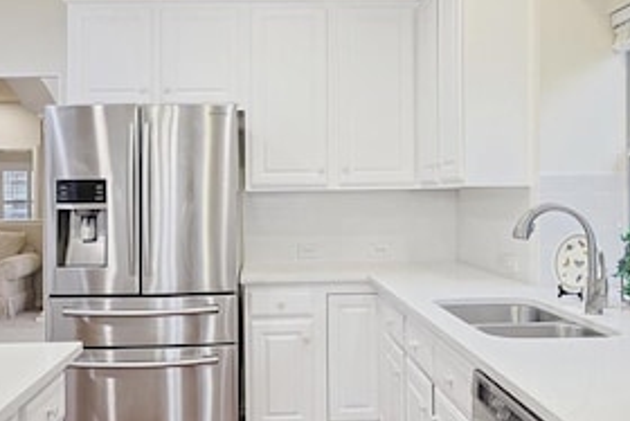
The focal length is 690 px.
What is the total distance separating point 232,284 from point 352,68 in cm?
135

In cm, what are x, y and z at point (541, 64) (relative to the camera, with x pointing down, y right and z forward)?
(-62, 94, 290)

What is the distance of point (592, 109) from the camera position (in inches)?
115

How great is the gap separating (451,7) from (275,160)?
4.04 feet

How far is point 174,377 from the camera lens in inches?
129

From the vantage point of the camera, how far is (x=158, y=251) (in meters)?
3.25

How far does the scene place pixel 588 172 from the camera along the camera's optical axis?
9.54 feet

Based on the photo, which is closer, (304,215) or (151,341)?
(151,341)

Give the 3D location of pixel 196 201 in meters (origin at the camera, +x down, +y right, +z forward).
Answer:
(-0.05, -0.57, 3.27)

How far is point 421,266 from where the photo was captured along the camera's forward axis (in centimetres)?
394

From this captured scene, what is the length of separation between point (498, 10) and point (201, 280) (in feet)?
5.95

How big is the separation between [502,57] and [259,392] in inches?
77.4

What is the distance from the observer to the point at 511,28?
2.95 metres

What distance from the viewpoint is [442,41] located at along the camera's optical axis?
10.7 ft

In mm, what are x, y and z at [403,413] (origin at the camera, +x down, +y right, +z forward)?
(808, 351, 2812)

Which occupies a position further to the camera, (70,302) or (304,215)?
(304,215)

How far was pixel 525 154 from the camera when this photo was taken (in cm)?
296

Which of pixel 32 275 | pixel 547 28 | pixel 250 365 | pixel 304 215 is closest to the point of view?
pixel 547 28

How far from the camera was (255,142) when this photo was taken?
3726 mm

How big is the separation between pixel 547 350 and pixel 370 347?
1.74 m

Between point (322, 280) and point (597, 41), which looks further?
point (322, 280)

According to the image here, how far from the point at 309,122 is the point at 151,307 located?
1297 mm

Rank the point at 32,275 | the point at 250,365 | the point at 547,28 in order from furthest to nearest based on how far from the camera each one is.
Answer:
the point at 32,275 > the point at 250,365 > the point at 547,28
